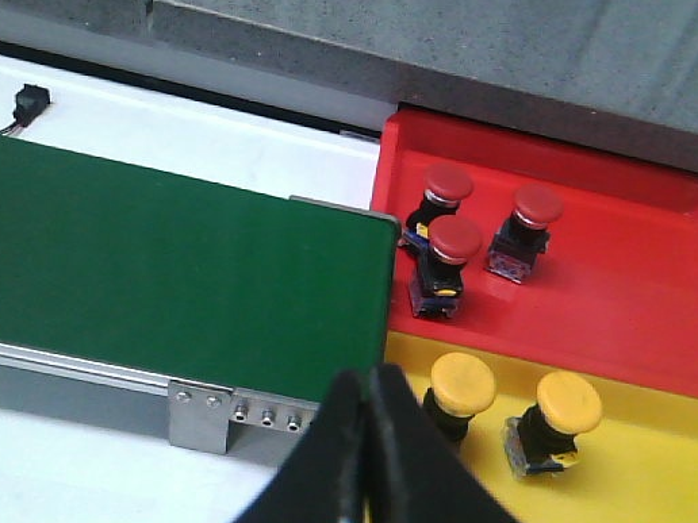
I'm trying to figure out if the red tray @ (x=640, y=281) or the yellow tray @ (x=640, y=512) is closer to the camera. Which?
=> the yellow tray
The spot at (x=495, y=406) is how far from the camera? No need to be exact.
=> 455 mm
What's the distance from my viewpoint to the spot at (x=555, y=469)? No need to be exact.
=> 404 mm
